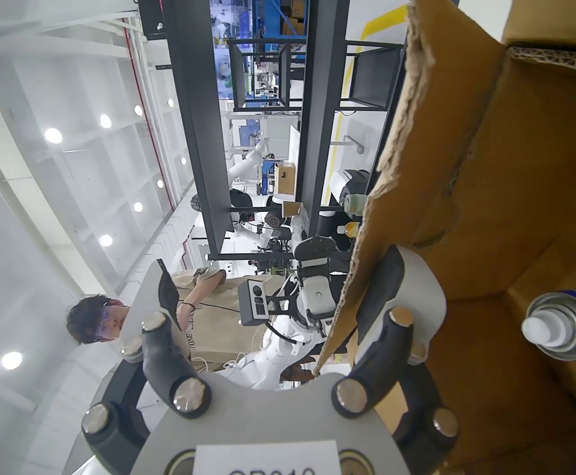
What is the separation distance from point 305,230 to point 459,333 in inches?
22.06

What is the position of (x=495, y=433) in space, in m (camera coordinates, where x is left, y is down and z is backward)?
(-0.167, 0.154, -0.150)

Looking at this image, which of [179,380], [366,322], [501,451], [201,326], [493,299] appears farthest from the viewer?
[201,326]

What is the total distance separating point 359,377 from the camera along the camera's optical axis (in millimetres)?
63

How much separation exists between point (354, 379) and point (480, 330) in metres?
0.239

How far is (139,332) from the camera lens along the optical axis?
7.9 centimetres

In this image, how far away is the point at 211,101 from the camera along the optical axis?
0.633 meters

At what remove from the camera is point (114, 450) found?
0.053 metres

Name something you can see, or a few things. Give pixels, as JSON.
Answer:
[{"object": "white-capped spray can", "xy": [548, 324]}]

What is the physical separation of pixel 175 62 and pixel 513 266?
640 mm

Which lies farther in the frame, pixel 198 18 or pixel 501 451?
pixel 198 18

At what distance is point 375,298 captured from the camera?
0.292 ft

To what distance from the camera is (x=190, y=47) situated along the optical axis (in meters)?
0.465

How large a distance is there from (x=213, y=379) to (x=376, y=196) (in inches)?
3.32

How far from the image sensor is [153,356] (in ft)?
0.219

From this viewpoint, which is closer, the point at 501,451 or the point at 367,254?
the point at 367,254

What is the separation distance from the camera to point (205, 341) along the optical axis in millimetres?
760

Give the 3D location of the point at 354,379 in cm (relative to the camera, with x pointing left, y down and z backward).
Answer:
(-2.0, 4.1, -6.2)
